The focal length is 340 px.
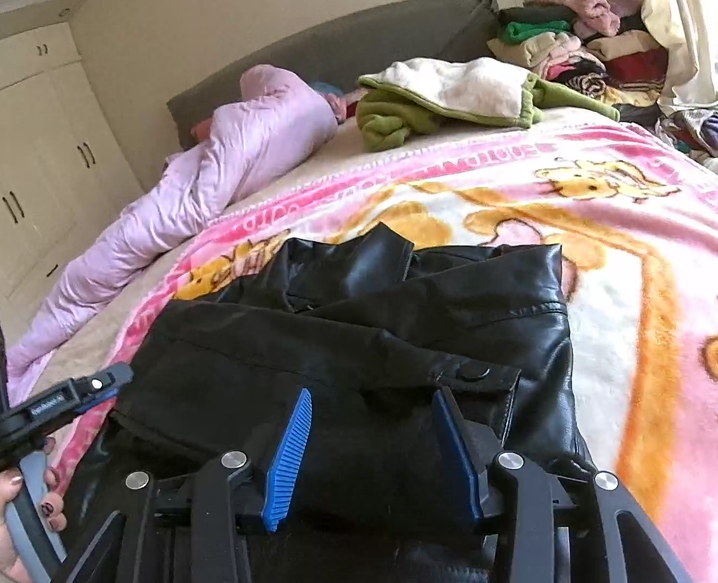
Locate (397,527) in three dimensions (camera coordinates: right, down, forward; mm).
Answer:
(18, 114, 133)

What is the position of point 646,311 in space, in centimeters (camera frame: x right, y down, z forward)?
(22.9, 1.1, 19.6)

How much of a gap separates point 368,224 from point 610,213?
12.26 inches

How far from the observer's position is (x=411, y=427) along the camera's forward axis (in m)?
0.16

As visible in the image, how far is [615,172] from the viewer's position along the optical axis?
0.37 metres

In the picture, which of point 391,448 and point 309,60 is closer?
point 391,448

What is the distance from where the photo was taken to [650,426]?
0.441 ft

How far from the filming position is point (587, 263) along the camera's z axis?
0.26m

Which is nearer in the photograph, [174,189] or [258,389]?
[258,389]

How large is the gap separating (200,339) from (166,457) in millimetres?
118

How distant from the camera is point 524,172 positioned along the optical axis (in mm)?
443

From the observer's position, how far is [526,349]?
188 mm

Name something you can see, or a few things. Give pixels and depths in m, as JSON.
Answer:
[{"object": "lilac quilted coat", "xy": [243, 141], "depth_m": 0.825}]

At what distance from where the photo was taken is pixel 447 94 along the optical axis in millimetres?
742

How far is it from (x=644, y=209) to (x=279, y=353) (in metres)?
0.41

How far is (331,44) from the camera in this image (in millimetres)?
1537

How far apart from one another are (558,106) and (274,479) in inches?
42.35

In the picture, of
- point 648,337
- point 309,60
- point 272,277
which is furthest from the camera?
point 309,60
